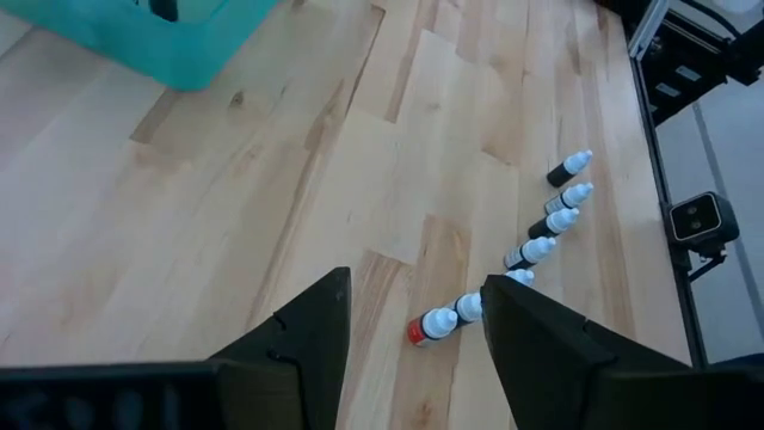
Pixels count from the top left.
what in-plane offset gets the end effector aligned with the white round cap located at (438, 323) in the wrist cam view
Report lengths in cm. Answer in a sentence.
Depth aside, aligning with the white round cap located at (438, 323) needs a move of 2.2 centimetres to the right and 8.6 centimetres down.

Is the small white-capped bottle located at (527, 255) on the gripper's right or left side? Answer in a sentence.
Relative to my fingers, the small white-capped bottle located at (527, 255) is on my right.

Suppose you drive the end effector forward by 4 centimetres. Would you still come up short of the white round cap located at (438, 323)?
Yes.

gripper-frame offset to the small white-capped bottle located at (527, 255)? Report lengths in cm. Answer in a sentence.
It's 9.9 centimetres to the right, 7.3 centimetres down and 17.5 centimetres forward in the gripper's frame.

